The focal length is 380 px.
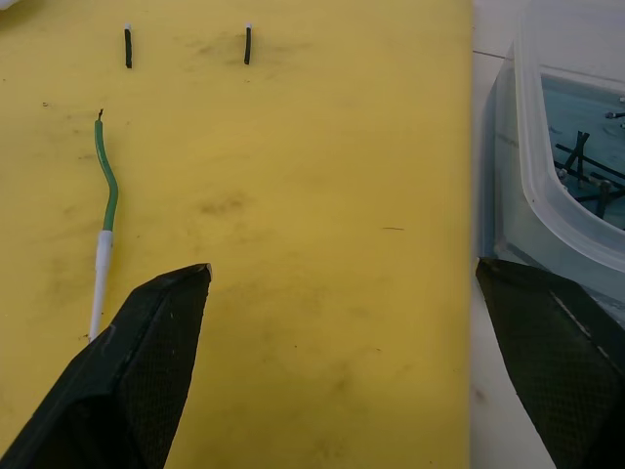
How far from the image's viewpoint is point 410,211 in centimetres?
16.1

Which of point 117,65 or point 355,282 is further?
point 117,65

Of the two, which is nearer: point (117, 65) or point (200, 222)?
point (200, 222)

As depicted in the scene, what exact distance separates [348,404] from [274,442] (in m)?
0.023

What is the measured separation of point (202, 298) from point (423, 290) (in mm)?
79

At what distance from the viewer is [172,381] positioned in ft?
0.246

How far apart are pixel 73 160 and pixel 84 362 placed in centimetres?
13.2

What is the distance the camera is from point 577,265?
119 millimetres

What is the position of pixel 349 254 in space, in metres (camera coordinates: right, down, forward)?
(0.014, 0.008, 0.143)

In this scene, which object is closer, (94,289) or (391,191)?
(94,289)

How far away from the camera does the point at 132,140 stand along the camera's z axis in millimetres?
173

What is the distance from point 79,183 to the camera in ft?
0.505

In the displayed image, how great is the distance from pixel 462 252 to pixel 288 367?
8.3 cm

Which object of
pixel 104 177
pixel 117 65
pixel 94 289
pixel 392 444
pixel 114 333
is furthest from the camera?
pixel 117 65

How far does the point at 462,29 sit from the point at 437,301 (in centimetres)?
25.4

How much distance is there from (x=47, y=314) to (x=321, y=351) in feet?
0.287

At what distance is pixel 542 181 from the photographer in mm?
122

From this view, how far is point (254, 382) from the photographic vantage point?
108mm

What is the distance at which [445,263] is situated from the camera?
145 mm

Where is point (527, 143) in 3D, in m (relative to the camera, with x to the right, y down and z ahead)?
(0.077, -0.032, 0.134)

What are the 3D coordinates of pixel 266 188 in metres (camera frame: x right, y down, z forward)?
(-0.020, -0.019, 0.162)

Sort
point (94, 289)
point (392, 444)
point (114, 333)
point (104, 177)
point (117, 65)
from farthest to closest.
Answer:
point (117, 65)
point (104, 177)
point (94, 289)
point (392, 444)
point (114, 333)

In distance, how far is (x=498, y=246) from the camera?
0.153 meters
